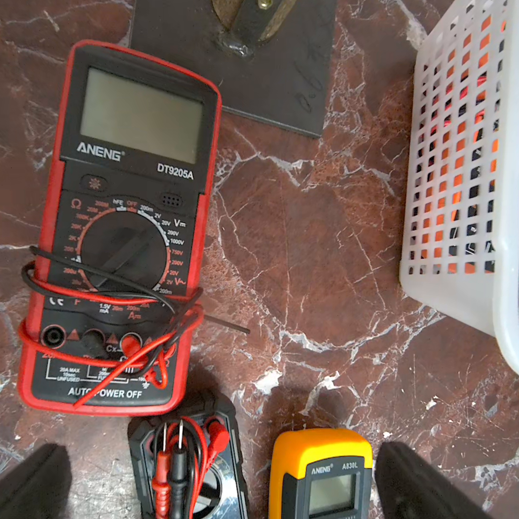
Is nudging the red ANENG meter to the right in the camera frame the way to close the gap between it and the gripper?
Yes

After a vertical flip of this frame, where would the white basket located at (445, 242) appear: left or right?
Right

